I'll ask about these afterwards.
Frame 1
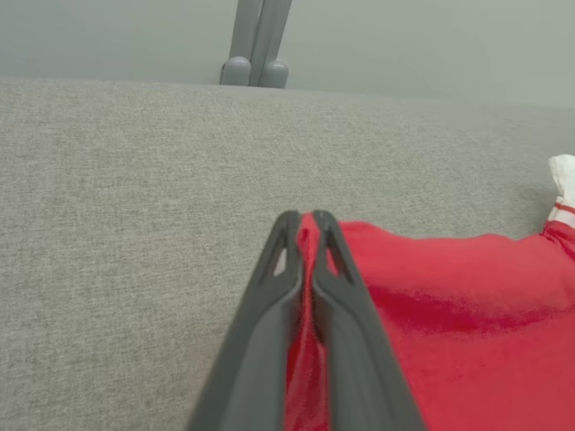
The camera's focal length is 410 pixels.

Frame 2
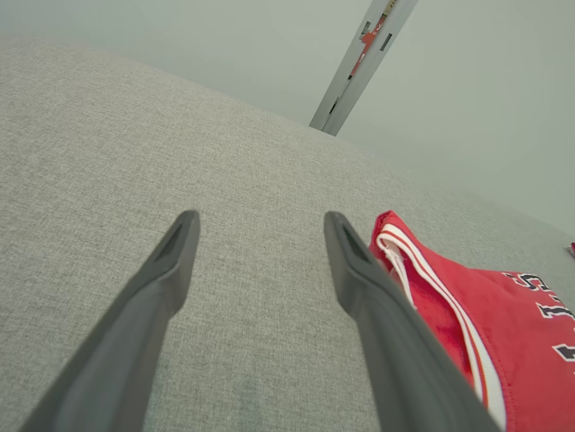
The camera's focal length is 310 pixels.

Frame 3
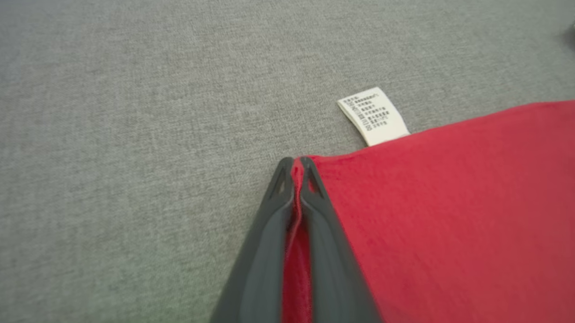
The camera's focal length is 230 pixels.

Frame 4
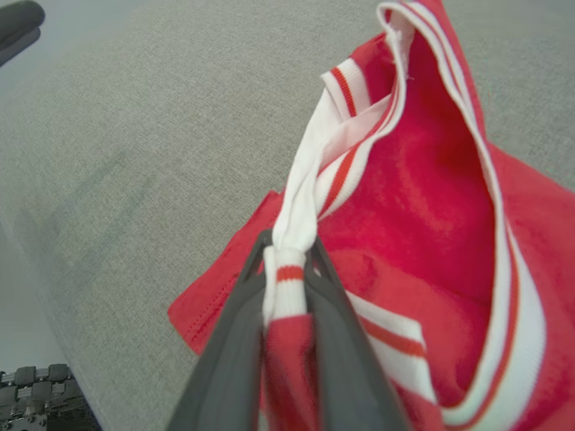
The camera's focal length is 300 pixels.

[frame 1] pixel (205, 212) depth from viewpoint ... 219 millimeters.
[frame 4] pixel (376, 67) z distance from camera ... 124 millimeters.
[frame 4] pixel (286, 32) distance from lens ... 280 millimeters.
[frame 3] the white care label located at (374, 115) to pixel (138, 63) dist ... 122 millimeters.
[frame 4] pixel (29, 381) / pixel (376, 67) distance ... 499 millimeters.
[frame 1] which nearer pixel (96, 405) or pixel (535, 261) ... Pixel (96, 405).
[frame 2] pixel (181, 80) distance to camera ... 391 millimeters.
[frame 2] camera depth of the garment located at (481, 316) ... 227 millimeters.
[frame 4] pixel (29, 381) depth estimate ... 344 millimeters.
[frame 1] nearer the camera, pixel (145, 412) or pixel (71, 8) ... Pixel (145, 412).
